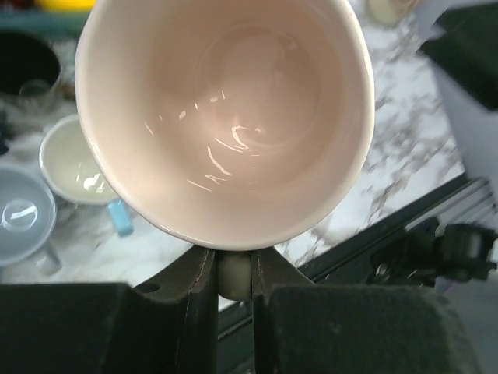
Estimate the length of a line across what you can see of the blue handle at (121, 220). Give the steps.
True span: about 3.6 cm
Edges: (114, 200), (127, 235)
Span in pixels = sqrt((127 - 114)^2 + (235 - 200)^2) = 37 px
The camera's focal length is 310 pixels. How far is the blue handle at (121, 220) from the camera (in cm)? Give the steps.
Distance from the camera = focal length * true span / span in pixels = 310 * 3.6 / 37 = 30.2 cm
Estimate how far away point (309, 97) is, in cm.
13.2
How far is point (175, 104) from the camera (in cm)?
13.4
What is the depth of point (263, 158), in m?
0.142
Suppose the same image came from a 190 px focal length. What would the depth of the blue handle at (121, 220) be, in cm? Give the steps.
Distance from the camera = focal length * true span / span in pixels = 190 * 3.6 / 37 = 18.5 cm
